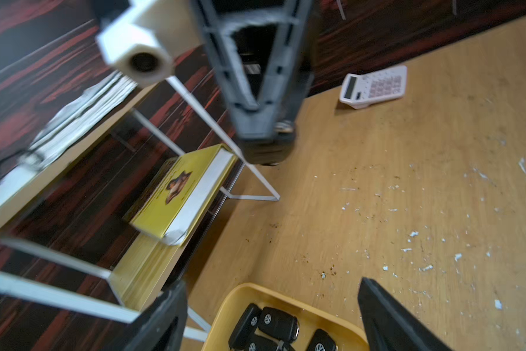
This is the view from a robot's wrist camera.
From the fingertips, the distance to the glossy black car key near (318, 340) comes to 21.6 centimetres.
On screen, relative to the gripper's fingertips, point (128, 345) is lower.
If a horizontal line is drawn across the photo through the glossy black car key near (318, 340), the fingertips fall above it.
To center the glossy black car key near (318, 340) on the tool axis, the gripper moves 6.1 centimetres to the right and 19.5 centimetres down.
